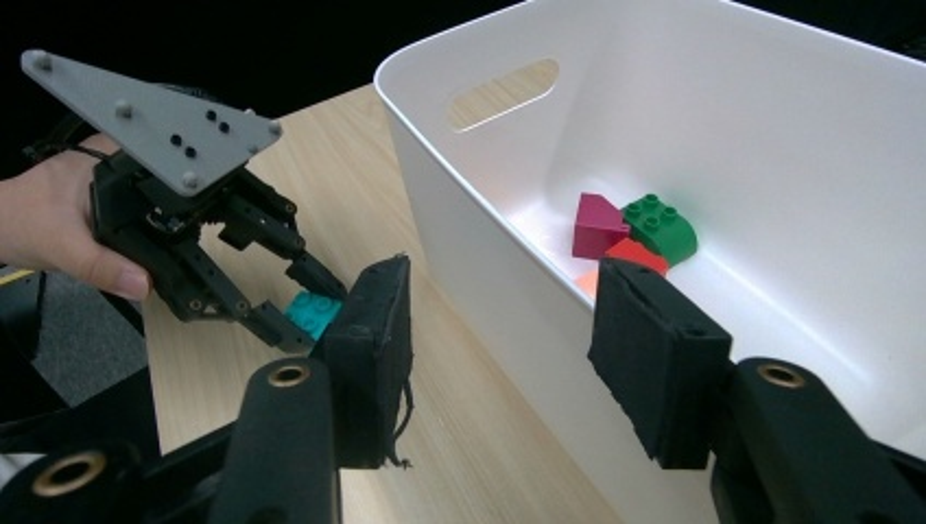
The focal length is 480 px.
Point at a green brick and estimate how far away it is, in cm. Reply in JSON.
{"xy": [662, 228], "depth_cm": 30.9}
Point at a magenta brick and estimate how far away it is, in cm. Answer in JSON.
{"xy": [599, 225], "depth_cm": 30.0}
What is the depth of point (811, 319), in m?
0.27
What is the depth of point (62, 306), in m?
1.17
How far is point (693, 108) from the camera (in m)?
0.28
